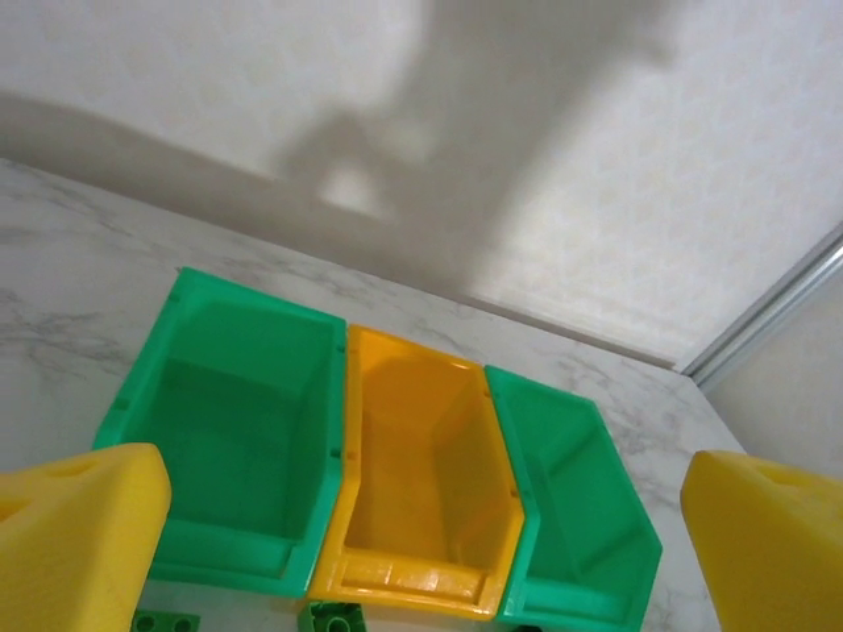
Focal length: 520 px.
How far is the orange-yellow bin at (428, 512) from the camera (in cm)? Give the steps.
True size ≈ 18.3 cm
Edges: (407, 606), (447, 355)
Apparent size = √((447 - 407)² + (606 - 355)²) = 254 px
Depth = focal length × true size / apparent size = 520 × 18.3 / 254 = 37.5 cm
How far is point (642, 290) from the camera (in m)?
0.74
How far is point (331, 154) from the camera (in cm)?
53.2
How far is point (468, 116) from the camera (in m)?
0.53
